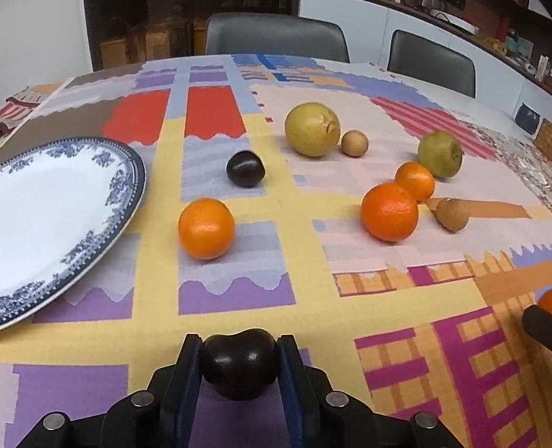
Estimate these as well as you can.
How distant is the spot at pixel 181,29 from the spot at pixel 484,145 in m? Digits only. 1.221
distance from camera to the spot at pixel 430,152 in m? Digits only. 0.259
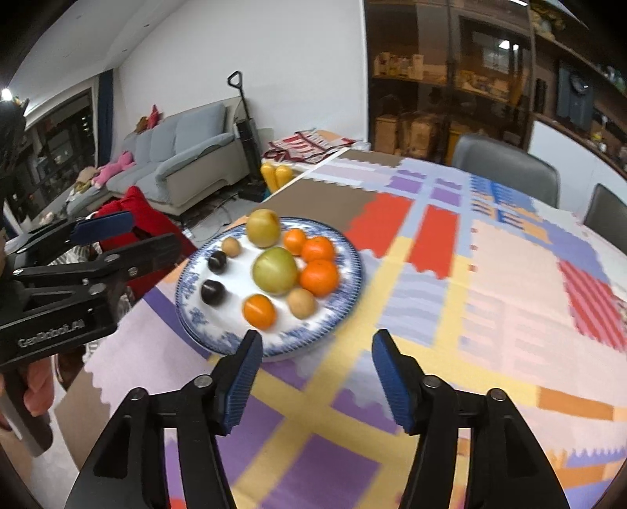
How distant is the spot at pixel 245,185 from the spot at pixel 420,338 in m? Digits only. 2.094
distance from camera to the spot at pixel 245,185 in m? Digits only. 1.990
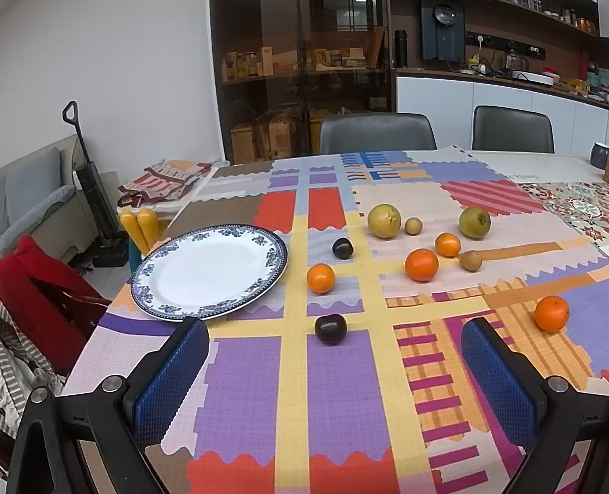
How distant is the spot at pixel 569,166 from the spot at pixel 107,263 in m? Digits only. 2.473
distance from camera to the spot at pixel 310,46 in m? Digits only. 1.326
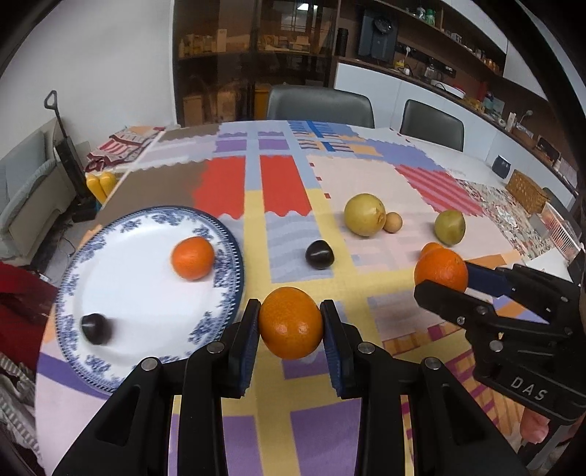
How distant is the spot at pixel 152,180 from the spot at pixel 382,250 in m? Digits only. 0.362
distance from camera to the spot at pixel 382,250 in m? Digits only. 0.243
